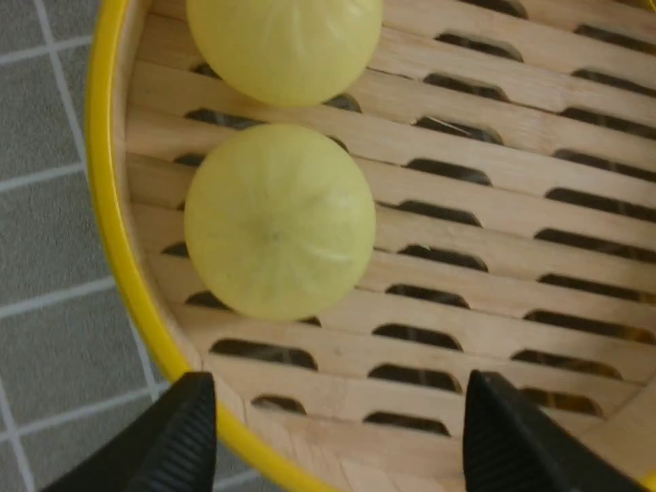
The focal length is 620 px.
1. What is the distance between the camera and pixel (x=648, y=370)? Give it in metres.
0.211 metres
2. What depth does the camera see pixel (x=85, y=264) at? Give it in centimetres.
21.0 centimetres
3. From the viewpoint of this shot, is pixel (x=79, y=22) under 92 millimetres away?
no
